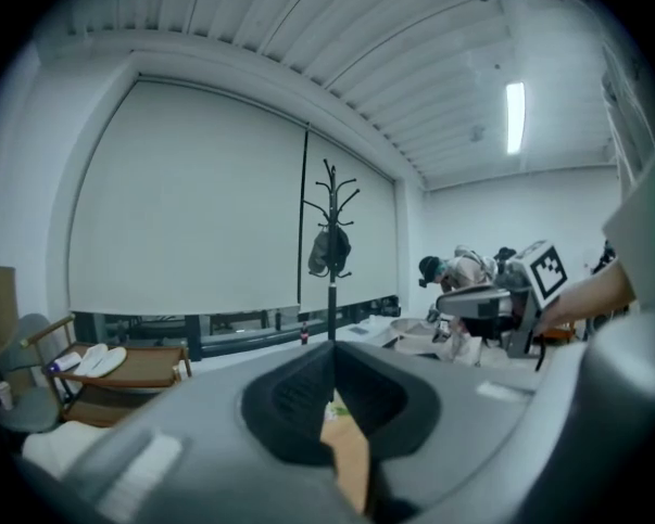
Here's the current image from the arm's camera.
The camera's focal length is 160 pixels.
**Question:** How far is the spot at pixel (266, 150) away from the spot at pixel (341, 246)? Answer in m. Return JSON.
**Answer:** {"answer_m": 1.06}

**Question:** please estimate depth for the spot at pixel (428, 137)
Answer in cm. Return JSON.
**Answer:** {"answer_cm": 171}

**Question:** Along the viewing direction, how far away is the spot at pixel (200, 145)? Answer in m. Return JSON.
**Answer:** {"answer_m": 0.85}

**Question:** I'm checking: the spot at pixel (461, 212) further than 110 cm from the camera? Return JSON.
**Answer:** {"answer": true}

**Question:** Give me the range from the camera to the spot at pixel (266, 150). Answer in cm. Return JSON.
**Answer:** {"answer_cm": 117}

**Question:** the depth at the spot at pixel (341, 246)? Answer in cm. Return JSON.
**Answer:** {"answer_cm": 97}

